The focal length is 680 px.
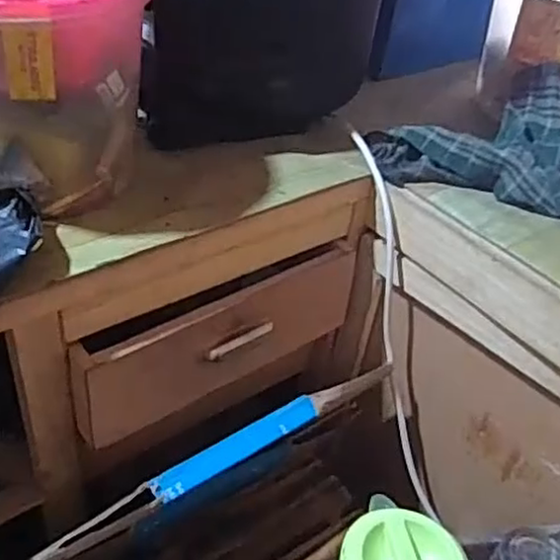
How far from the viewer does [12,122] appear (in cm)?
68.0

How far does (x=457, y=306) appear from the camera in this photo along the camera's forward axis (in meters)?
0.87

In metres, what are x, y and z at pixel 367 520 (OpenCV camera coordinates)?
(0.079, 0.219, 0.615)

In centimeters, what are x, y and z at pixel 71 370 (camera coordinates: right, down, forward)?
(-23.6, 10.3, 75.3)

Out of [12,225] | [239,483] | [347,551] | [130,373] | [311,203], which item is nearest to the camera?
[347,551]

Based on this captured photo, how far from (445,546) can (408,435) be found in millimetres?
399

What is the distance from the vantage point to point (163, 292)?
78.9 centimetres

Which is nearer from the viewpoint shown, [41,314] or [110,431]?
[41,314]

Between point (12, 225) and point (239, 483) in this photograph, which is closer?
point (12, 225)

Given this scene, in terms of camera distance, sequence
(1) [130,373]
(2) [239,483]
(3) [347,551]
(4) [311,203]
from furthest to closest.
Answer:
(2) [239,483] → (4) [311,203] → (1) [130,373] → (3) [347,551]

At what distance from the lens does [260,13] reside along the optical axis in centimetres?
81.6

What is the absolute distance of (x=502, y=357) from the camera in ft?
2.79

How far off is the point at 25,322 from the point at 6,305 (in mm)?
34

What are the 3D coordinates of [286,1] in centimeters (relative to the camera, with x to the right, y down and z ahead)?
(0.7, -32.7, 81.6)

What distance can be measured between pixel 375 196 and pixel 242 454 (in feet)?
1.25

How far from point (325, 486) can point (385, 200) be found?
432 millimetres

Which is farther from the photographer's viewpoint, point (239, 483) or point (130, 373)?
point (239, 483)

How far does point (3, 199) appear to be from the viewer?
0.69 meters

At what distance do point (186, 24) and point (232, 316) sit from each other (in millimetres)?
349

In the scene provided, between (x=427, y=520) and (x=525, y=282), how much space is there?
0.30m

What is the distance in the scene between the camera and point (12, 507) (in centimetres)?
83.8

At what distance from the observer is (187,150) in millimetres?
923

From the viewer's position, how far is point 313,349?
1162 mm
